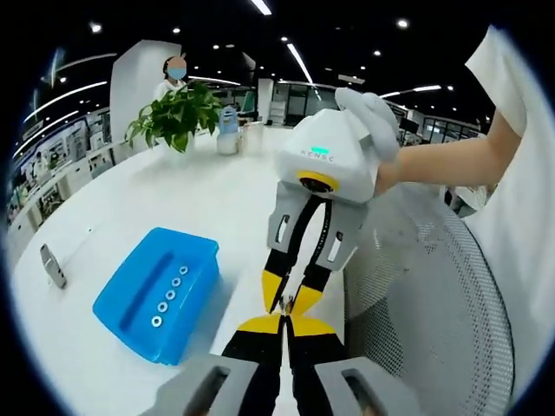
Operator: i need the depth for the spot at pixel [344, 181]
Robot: 98 millimetres
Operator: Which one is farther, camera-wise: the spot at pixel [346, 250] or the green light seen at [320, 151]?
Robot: the spot at pixel [346, 250]
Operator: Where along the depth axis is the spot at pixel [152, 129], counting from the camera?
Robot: 442 millimetres
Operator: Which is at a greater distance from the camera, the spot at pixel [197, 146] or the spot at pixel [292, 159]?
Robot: the spot at pixel [197, 146]
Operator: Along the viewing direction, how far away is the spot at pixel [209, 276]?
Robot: 208 millimetres
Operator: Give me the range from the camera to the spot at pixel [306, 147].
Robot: 94 millimetres
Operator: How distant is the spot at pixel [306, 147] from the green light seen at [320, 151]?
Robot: 8 millimetres
